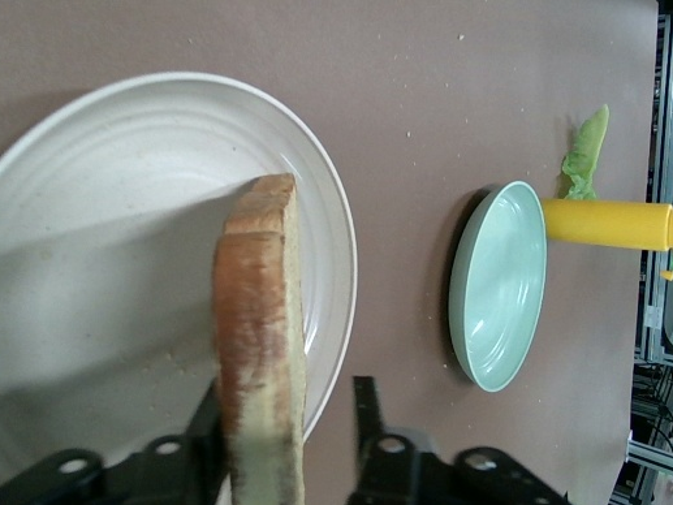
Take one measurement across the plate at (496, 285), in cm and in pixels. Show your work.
Physical size ≈ 19.4 cm
Opposite edges: (481, 387), (512, 182)
Size in pixels = √((512 - 481)² + (387 - 182)²) = 207 px
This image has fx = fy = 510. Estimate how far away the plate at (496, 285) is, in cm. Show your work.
Distance = focal length × physical size / size in pixels = 510 × 19.4 / 207 = 47.8 cm
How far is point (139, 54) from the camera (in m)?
0.211
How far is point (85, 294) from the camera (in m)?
0.186
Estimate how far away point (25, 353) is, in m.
0.171
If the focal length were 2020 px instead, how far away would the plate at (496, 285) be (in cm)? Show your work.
Distance = focal length × physical size / size in pixels = 2020 × 19.4 / 207 = 189.3 cm
